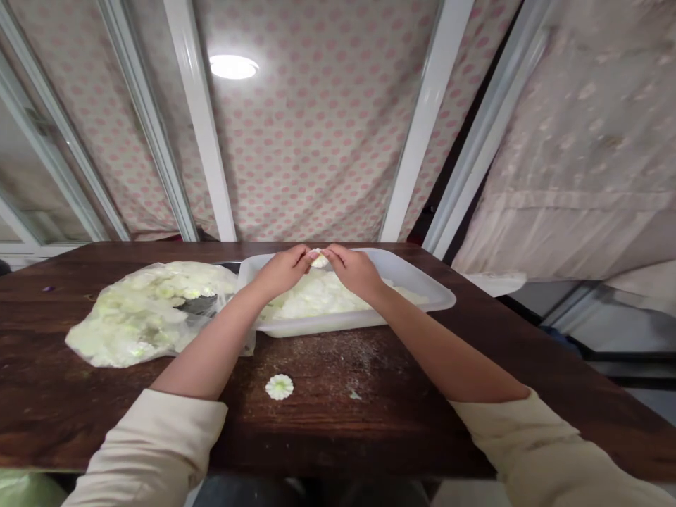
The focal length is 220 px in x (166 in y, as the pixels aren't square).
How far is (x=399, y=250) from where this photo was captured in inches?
34.44

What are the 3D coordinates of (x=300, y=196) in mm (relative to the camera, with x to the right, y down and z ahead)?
(-134, -269, 772)

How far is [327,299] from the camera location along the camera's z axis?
35.5 centimetres

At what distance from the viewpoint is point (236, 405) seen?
0.25m

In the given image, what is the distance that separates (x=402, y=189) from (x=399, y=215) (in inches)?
4.66

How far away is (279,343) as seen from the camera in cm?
34.9

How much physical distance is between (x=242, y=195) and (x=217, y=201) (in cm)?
10.8

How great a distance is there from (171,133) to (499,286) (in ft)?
3.83

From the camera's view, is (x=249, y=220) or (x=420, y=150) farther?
(x=249, y=220)

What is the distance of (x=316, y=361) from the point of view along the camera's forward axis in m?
0.33

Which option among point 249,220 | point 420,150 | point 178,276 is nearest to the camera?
point 178,276

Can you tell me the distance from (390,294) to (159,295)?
432mm

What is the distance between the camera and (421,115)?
650 millimetres

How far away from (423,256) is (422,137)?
1.527ft

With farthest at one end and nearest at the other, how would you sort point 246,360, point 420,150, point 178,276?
point 420,150 → point 178,276 → point 246,360

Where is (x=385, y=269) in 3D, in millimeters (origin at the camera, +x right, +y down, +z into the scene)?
(106, 49, 539)

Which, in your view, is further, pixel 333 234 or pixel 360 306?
pixel 333 234

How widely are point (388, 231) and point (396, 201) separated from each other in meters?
0.14

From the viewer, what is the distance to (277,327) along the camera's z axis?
1.008ft

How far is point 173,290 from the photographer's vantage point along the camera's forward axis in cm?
40.9

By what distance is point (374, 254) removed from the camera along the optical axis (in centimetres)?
55.8

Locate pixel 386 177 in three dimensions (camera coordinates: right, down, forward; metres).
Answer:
(0.157, -0.337, 0.784)
